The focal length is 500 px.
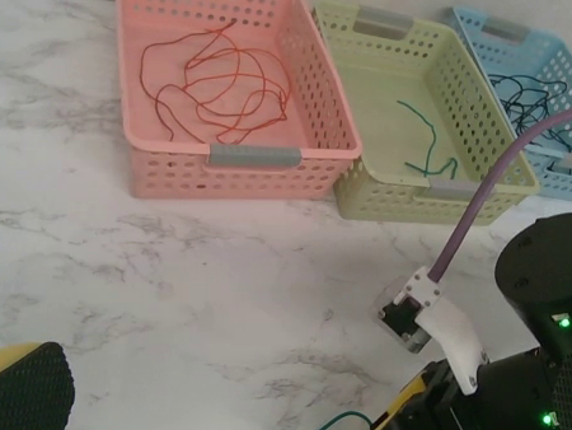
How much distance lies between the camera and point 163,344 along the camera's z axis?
1.263ft

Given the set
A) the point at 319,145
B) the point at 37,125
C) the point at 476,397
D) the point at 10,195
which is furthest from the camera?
the point at 319,145

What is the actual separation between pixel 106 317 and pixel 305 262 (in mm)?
181

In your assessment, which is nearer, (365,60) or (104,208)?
(104,208)

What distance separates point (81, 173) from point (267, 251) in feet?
0.598

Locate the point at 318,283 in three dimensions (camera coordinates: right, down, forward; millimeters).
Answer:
(30, 63, 459)

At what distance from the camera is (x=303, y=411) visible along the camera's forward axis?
0.383m

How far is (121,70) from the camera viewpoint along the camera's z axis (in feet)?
1.412

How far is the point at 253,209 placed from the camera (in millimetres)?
489

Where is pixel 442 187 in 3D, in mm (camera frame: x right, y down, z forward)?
(150, -26, 466)

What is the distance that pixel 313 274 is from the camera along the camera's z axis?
1.519 ft

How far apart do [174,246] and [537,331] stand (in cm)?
30.5

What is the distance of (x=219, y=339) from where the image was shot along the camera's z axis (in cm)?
40.0

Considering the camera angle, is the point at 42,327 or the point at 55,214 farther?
the point at 55,214

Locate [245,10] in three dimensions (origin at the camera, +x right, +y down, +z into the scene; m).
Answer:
(-0.049, -0.253, 0.620)

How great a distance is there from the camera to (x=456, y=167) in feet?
2.022

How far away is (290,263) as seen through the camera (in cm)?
46.3

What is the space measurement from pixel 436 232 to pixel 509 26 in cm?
41.0

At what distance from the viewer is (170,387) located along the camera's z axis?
368 mm

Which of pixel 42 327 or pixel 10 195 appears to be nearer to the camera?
pixel 42 327

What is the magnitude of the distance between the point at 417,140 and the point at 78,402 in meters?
0.476

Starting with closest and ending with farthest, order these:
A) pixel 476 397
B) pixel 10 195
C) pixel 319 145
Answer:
pixel 476 397
pixel 10 195
pixel 319 145

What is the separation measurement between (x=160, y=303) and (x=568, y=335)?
0.975ft
